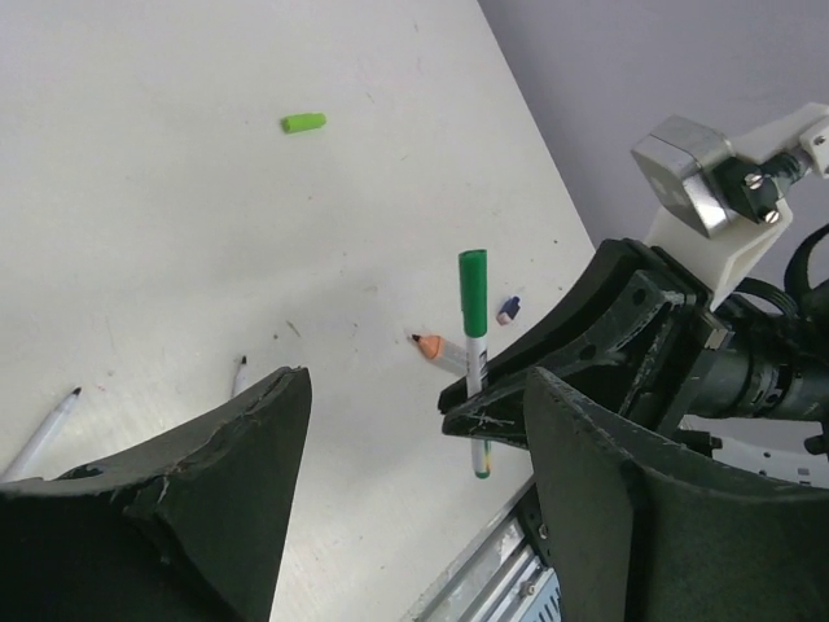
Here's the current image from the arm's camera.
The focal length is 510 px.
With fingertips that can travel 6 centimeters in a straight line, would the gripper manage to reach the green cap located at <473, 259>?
No
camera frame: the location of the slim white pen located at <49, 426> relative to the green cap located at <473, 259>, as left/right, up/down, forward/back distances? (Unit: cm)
left by 22.3, down by 8.4, forward by 5.9
